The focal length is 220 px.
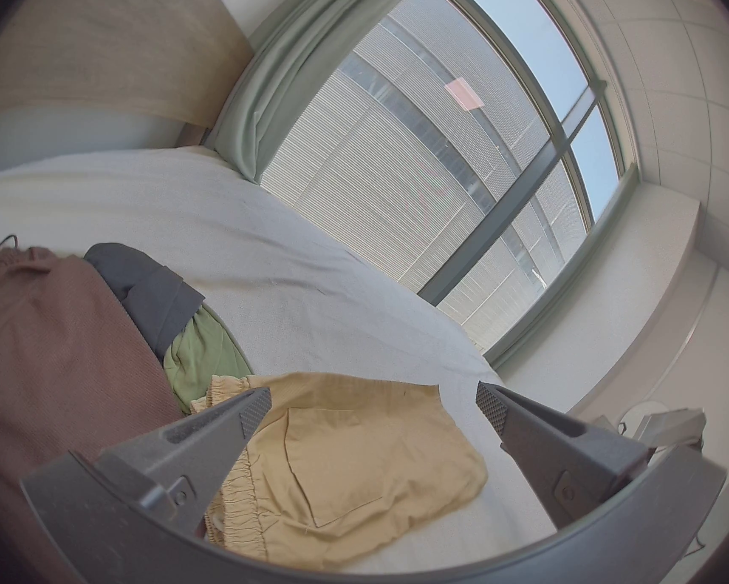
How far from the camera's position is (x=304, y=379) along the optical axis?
21.5 cm

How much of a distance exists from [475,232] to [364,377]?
4.473ft

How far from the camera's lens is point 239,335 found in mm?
285

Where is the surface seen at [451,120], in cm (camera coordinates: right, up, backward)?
(49.3, 96.5, -97.5)

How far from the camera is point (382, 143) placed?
0.989 m

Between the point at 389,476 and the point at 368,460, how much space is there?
38 mm

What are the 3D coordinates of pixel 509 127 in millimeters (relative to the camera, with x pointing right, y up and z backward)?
(955, 1067, -1042)

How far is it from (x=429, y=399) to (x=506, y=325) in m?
1.813

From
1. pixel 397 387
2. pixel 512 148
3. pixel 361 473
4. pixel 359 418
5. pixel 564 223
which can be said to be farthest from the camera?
pixel 564 223

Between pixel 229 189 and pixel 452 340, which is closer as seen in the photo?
pixel 229 189

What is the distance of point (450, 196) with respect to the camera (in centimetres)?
123.2

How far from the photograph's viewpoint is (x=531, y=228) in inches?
53.73

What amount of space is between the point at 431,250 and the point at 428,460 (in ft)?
4.230

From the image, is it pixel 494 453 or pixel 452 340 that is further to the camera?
pixel 452 340

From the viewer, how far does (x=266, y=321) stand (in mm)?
342

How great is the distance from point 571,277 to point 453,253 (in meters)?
1.179

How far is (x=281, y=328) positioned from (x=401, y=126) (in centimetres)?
115.2

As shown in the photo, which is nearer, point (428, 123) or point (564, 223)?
point (428, 123)

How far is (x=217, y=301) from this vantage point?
0.965 ft

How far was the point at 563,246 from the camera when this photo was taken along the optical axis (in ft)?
4.998

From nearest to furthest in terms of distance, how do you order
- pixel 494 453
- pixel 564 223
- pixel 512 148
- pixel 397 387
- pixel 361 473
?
pixel 361 473 → pixel 397 387 → pixel 494 453 → pixel 512 148 → pixel 564 223

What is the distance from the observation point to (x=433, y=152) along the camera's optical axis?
1.069 m

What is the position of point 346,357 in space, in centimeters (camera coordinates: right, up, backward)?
(-3.5, -12.6, -41.9)
